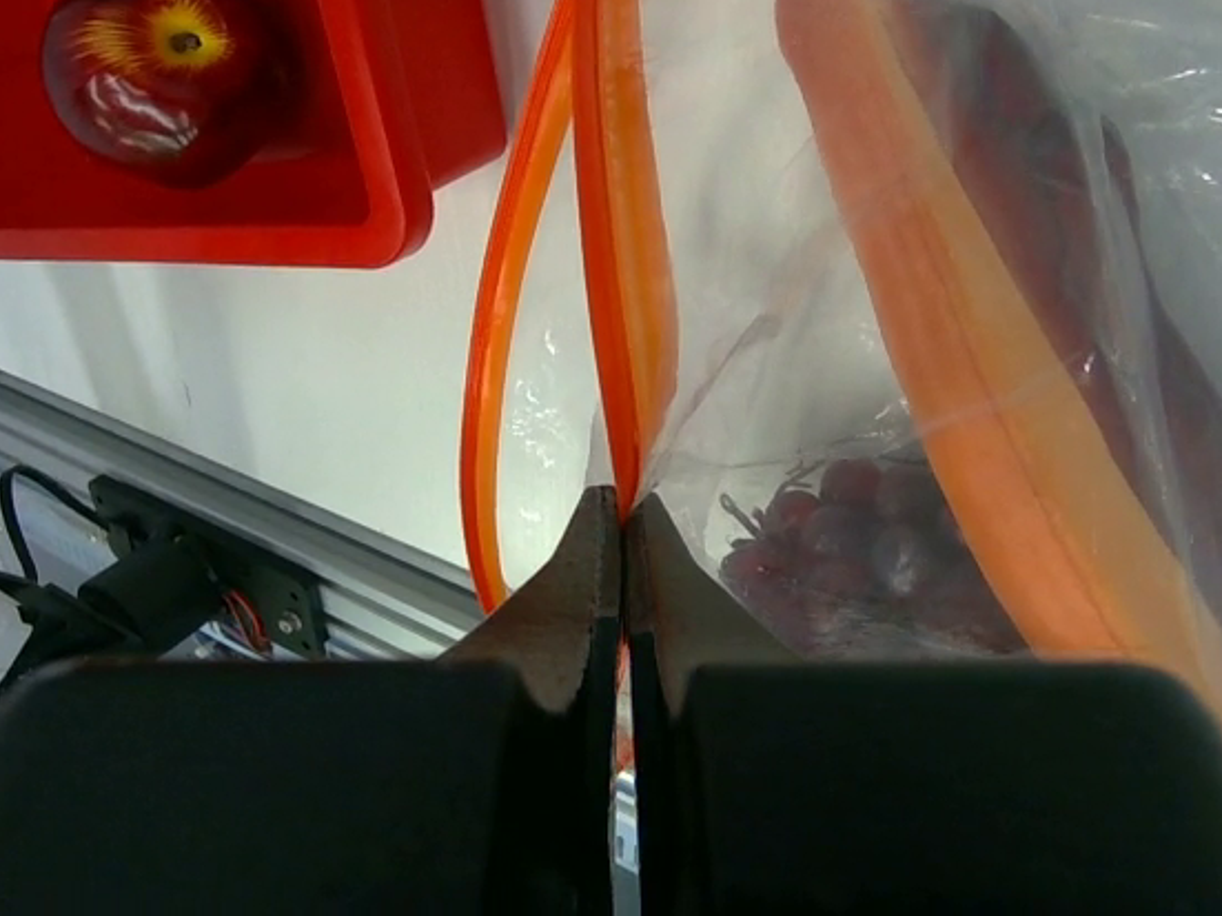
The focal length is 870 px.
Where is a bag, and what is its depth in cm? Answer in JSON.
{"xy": [1105, 94], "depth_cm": 21.2}
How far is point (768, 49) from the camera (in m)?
0.246
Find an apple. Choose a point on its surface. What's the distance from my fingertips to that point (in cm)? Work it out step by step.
Where the fingertips would meet: pixel (624, 506), depth ≈ 14.9 cm
Apple: pixel (165, 60), depth ≈ 27.3 cm
Ahead = object depth − fingertip depth = 27.3 − 14.9 = 12.4 cm
Right of the fingertips ≈ -14.7 cm
Down from the fingertips ≈ -12.5 cm
Distance = √(ahead² + right² + down²) = √(12.4² + (-14.7)² + (-12.5)²) = 22.9 cm
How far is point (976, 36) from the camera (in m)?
0.224
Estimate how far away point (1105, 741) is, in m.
0.032
